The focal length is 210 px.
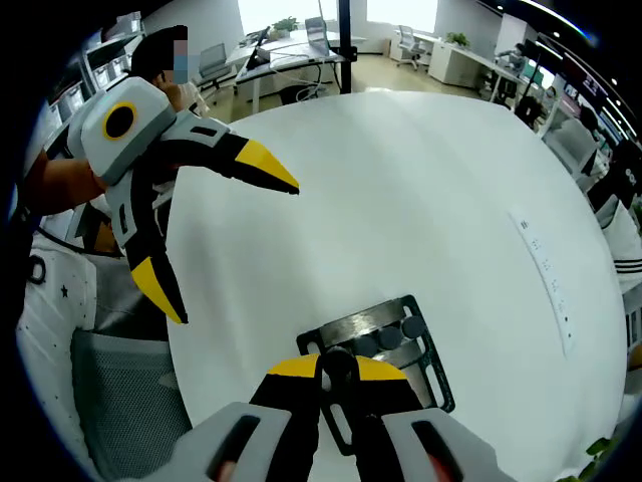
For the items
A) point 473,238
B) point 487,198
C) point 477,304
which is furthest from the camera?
point 487,198

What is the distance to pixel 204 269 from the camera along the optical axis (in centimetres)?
25.5

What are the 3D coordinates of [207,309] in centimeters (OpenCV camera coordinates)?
(-15.8, 7.0, 23.2)

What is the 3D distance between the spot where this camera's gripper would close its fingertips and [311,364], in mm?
40

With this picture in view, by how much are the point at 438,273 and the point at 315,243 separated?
16.0 centimetres

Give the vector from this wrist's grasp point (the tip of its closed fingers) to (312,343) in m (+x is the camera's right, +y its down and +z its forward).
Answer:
(-0.024, 0.033, 0.087)

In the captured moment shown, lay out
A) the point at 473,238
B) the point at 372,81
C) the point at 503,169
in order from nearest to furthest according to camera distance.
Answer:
1. the point at 473,238
2. the point at 503,169
3. the point at 372,81

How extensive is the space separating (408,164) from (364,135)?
0.109m

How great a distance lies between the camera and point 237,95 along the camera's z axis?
202.4 centimetres

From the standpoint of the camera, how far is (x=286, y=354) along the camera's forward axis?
210 millimetres

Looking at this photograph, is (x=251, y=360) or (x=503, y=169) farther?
(x=503, y=169)

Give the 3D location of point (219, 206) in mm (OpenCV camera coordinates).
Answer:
(-179, -78, 300)

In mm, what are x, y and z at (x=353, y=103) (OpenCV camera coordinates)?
(55, -371, 424)

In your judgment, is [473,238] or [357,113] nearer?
[473,238]

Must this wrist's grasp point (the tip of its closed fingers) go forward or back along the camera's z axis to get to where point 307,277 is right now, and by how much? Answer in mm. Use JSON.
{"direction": "forward", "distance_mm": 121}

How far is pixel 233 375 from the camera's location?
19.9 cm

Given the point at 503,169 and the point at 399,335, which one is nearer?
the point at 399,335

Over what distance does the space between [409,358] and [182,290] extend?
0.294 meters

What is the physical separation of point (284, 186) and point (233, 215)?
0.200 metres

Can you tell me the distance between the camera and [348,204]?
289mm

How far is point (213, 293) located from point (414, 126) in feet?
1.618

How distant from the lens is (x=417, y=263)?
0.249m

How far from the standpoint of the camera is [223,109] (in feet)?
6.103

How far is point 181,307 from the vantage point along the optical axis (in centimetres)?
10.4

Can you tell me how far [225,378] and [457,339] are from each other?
27.9 cm

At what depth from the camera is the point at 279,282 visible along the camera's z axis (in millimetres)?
245

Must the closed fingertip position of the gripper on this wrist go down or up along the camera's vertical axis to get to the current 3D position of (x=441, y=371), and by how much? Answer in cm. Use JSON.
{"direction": "down", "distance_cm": 6.7}
